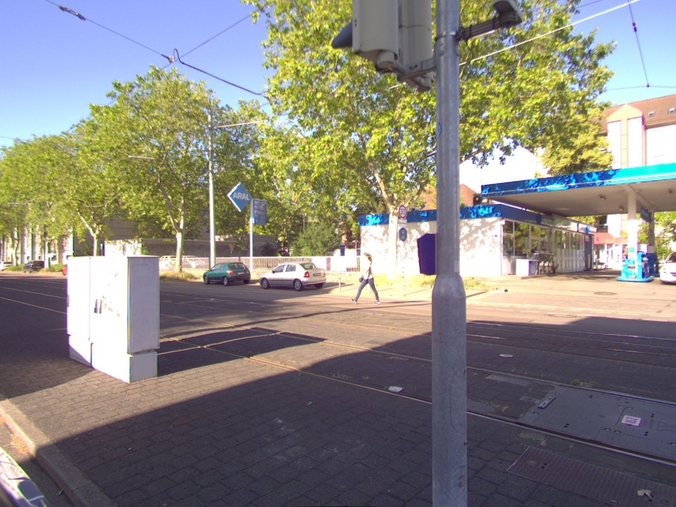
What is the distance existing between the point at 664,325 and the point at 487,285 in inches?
399

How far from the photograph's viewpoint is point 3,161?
163 feet

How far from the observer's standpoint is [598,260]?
41047 millimetres

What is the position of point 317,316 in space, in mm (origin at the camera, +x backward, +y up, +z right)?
(-9962, -1440, -472)

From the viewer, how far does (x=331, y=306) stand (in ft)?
41.1

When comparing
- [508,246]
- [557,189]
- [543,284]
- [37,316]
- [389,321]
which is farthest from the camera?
[508,246]

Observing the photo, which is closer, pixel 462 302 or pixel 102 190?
pixel 462 302

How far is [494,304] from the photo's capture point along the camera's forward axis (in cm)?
1481

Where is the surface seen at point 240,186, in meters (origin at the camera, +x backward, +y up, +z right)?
(-30.74, 4.75, -7.10)

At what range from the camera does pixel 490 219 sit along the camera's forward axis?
2314 centimetres

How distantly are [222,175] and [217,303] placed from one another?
71.7 feet

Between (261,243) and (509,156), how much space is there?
43.1m

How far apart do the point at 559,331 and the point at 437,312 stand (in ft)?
11.7

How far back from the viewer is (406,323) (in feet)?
29.2

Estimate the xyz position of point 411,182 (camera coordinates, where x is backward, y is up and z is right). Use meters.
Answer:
(-22.39, 3.68, 3.89)

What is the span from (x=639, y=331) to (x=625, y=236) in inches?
1994

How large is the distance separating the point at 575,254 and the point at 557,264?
6029 mm

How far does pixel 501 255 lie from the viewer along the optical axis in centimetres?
2290

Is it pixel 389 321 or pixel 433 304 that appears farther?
pixel 433 304

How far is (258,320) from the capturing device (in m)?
9.38

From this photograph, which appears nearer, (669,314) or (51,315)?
(51,315)

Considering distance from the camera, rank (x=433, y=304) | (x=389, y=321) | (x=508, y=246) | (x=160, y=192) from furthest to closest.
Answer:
1. (x=160, y=192)
2. (x=508, y=246)
3. (x=433, y=304)
4. (x=389, y=321)

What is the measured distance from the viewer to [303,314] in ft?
34.2
